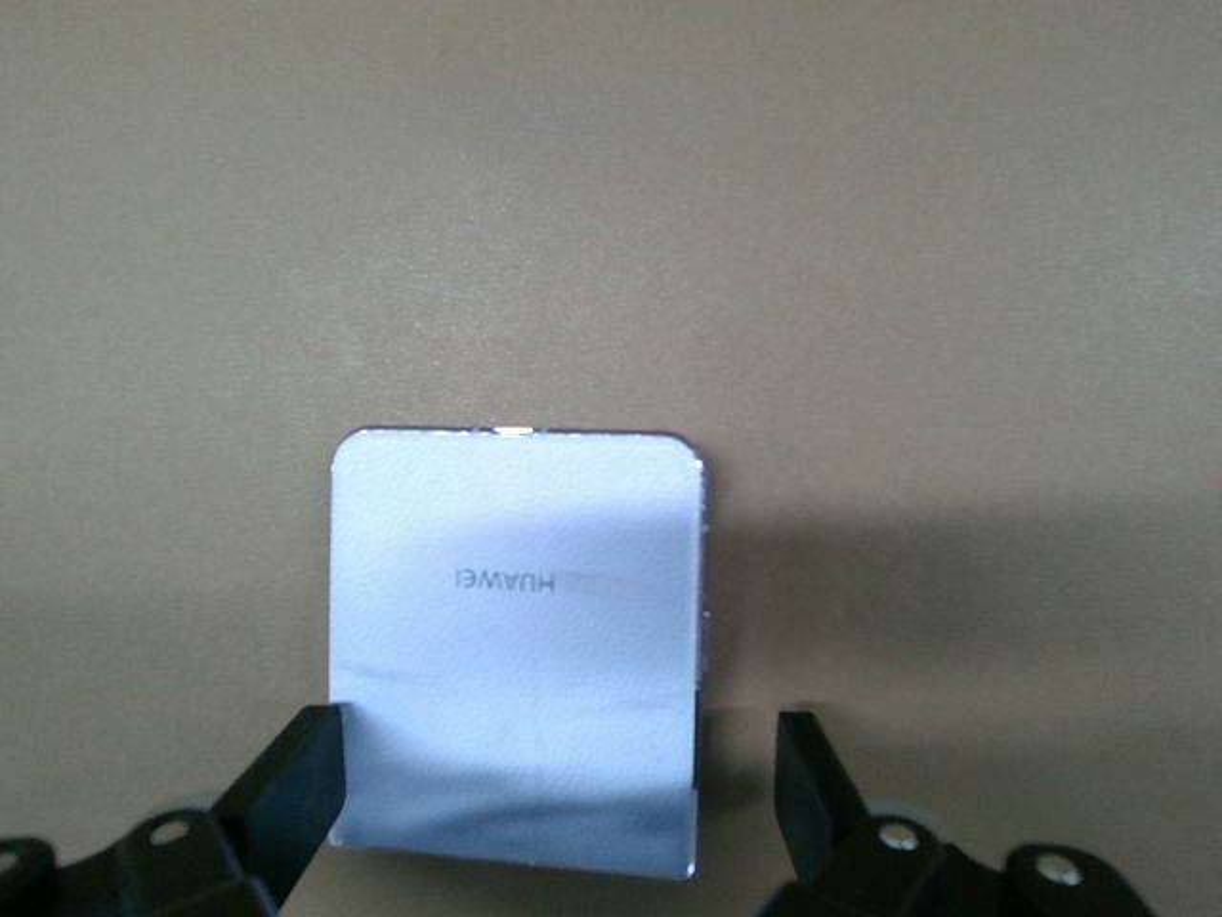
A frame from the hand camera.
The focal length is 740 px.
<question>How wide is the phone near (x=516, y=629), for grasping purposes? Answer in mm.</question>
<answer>73 mm</answer>
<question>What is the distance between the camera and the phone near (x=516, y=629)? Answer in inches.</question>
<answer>5.5 in</answer>
